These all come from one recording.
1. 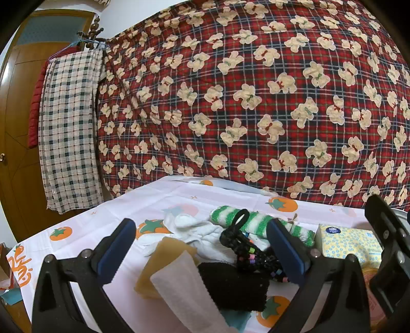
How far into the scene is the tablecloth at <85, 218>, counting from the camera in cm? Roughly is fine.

30

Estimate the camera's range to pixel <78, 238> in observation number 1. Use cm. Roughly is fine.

23

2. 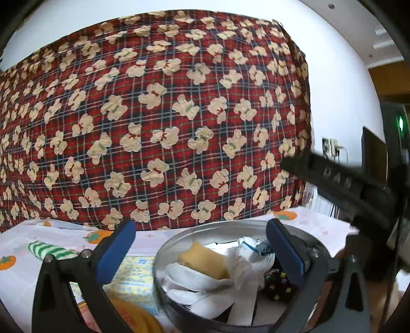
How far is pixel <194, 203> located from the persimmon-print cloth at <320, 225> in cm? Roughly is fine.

41

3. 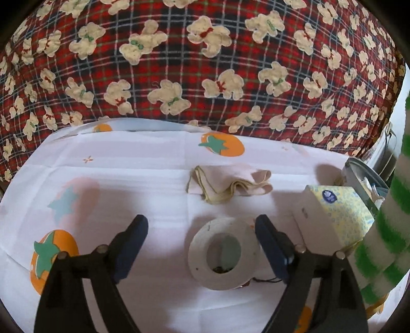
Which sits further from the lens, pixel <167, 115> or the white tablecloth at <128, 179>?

pixel <167, 115>

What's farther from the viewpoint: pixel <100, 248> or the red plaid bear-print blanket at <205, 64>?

red plaid bear-print blanket at <205, 64>

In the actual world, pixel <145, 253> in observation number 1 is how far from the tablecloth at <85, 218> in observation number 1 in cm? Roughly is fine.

22

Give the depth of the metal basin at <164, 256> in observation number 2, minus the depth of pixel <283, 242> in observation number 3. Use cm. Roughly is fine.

16

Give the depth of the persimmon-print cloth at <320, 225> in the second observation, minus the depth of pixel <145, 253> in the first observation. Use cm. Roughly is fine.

14

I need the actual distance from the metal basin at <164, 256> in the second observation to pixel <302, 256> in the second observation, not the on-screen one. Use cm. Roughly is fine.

22

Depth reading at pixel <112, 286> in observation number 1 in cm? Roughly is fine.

15

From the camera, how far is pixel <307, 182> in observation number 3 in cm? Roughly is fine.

25

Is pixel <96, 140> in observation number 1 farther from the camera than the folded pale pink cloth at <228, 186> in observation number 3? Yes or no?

Yes

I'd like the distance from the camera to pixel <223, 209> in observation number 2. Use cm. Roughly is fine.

49

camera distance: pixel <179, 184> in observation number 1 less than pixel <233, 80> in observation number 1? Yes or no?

No

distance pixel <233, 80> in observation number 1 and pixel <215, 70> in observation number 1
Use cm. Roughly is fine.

6

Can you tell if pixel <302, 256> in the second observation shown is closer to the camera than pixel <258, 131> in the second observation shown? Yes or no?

Yes

